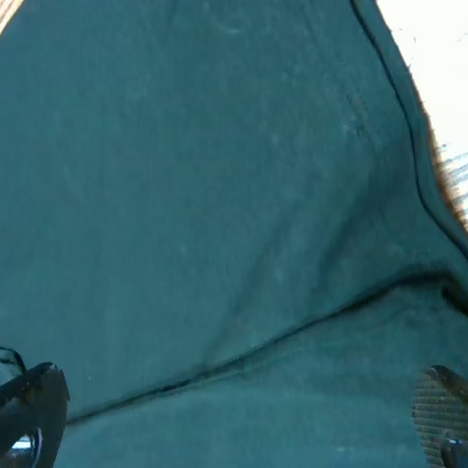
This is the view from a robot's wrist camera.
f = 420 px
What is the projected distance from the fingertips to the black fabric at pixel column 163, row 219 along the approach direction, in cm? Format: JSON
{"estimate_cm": 15.4}
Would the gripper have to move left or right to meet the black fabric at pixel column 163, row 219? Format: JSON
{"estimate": "left"}
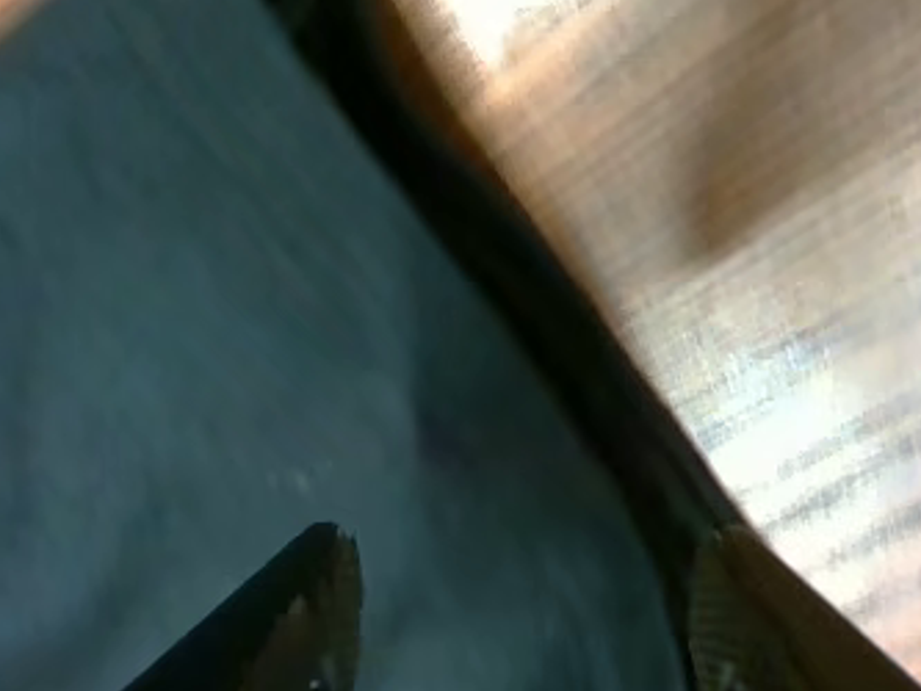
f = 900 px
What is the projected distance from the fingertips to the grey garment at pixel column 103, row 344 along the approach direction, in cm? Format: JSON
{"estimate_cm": 5.7}
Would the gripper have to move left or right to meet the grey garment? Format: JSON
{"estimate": "left"}
